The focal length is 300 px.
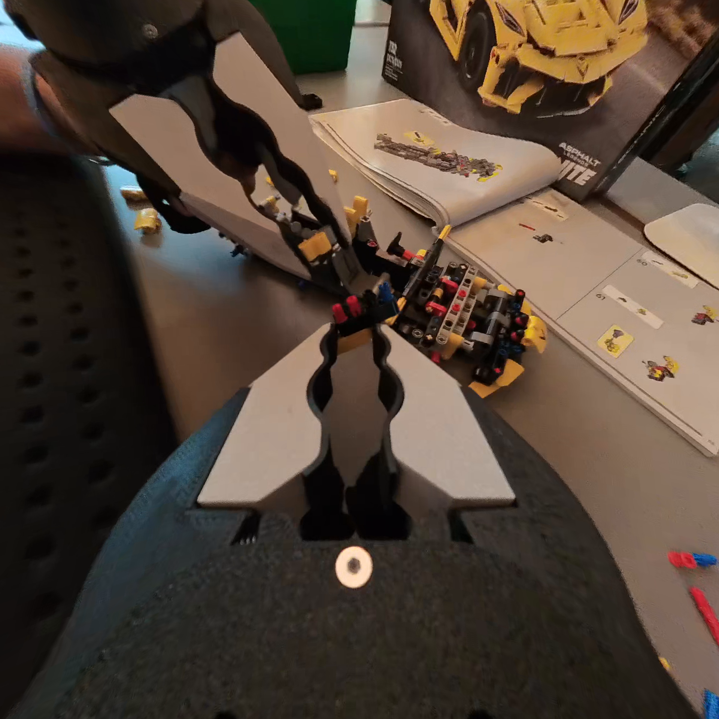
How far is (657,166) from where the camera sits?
1.72 meters

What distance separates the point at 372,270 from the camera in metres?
0.23

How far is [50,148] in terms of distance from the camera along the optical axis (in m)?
0.24

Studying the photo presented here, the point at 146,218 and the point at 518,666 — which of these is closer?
the point at 518,666

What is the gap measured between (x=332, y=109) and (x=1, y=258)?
403 mm

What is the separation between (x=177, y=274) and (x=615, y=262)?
1.327 ft

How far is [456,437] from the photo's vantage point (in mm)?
78

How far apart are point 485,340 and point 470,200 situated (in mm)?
173

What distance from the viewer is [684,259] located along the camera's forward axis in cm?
31.7

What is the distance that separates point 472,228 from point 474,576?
0.32m

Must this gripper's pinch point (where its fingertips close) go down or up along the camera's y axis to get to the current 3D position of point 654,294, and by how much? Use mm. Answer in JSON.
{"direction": "up", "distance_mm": 46}

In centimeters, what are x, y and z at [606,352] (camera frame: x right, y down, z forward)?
(19.7, -0.6, 24.0)

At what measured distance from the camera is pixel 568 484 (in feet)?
0.60

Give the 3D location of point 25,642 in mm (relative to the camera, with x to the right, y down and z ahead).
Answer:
(-122, 103, 110)

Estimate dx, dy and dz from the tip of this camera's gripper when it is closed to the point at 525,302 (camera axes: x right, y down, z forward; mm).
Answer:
(132, -30, 86)

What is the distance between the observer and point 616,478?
0.620 feet

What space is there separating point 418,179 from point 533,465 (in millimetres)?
328

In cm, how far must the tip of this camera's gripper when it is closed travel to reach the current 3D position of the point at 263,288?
12.0

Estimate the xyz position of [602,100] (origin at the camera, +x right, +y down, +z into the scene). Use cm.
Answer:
(24.5, -26.1, 30.4)

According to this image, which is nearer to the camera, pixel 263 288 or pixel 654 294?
pixel 263 288

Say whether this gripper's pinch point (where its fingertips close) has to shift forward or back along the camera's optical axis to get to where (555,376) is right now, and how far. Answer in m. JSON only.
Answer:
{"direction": "forward", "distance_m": 0.073}

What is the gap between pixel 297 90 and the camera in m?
0.14

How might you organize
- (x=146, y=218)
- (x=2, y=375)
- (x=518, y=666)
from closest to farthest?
(x=518, y=666) < (x=2, y=375) < (x=146, y=218)

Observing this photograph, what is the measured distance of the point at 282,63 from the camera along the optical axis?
14.0cm

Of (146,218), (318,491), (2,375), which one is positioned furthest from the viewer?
(146,218)

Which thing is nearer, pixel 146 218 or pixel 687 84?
pixel 146 218

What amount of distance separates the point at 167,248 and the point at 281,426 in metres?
0.24
